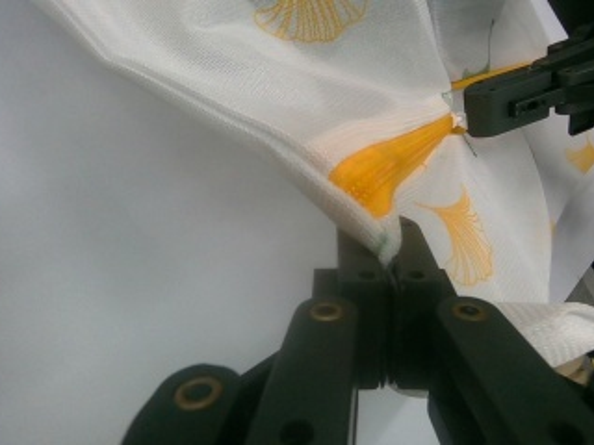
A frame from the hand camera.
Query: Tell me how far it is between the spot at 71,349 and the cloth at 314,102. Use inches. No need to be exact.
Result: 5 inches.
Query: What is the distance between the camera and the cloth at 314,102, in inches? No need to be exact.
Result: 7 inches.
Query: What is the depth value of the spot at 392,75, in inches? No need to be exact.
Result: 8 inches.
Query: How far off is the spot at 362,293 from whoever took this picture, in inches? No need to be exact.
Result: 3 inches.
